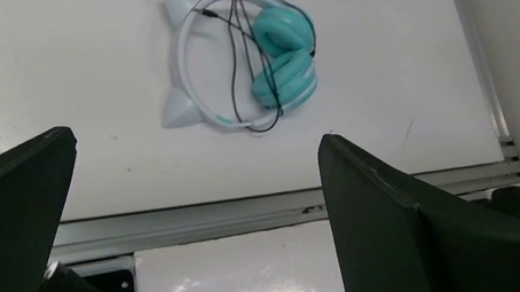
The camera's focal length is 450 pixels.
**Question:** Tell me the distance from the viewpoint to the ear cup at 283,30. (in mm) Use a full sentence.
**Answer:** In this image, the depth of the ear cup at 283,30 is roughly 573 millimeters.

**Question:** How about the ear cup at 283,30, does it exceed 40 millimeters across?
**Answer:** yes

